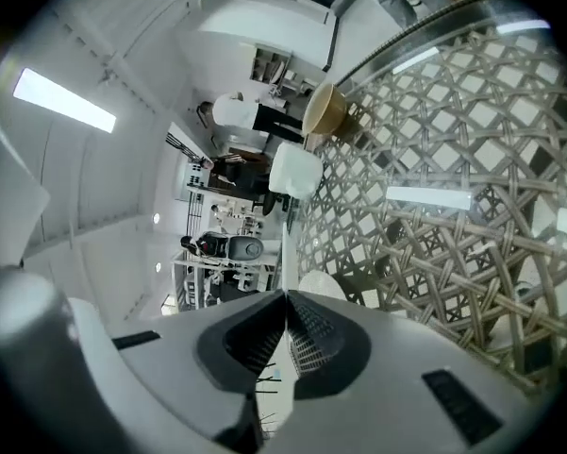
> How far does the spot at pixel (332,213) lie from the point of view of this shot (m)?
Roughly 0.248 meters
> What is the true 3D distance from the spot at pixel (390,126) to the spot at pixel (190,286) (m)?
Roughly 3.266 meters
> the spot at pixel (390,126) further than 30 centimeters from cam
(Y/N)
N
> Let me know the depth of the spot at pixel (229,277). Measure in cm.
Roughly 246.5 centimeters
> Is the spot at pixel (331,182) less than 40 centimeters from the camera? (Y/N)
Y
